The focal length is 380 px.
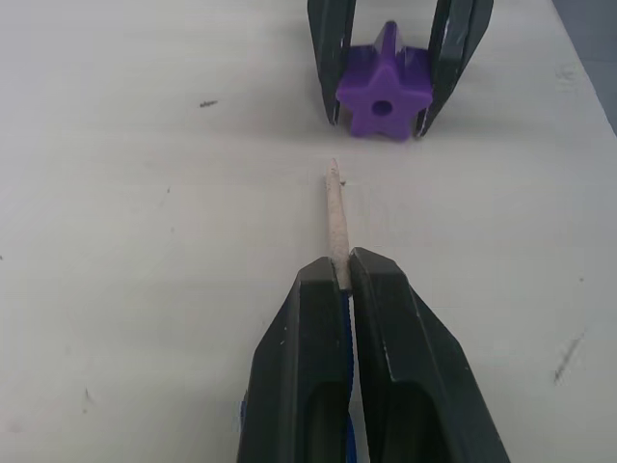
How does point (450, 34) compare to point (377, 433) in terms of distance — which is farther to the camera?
point (450, 34)

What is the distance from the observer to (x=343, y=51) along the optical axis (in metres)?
0.12

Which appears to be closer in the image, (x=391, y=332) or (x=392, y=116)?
(x=391, y=332)

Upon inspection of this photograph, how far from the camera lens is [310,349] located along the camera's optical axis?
62 millimetres

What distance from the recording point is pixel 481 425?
5.4 cm

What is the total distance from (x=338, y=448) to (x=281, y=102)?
12.1cm

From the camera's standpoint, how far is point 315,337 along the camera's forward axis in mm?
64

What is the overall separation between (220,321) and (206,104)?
8.6 cm

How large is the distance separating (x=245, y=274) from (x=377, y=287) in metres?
0.05

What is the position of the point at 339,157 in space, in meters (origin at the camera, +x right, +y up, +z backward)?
(0.011, 0.026, -0.133)

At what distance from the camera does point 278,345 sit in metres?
0.07

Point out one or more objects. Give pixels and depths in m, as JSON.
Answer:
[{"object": "purple block", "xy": [385, 95], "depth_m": 0.121}]

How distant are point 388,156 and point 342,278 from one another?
61mm

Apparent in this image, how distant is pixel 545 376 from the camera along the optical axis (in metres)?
0.09

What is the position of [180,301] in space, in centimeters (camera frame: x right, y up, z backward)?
(-3.5, -1.9, -10.4)

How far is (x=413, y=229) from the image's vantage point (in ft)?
0.38

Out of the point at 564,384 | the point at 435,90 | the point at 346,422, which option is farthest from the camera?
the point at 435,90

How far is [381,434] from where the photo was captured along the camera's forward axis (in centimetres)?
6.2
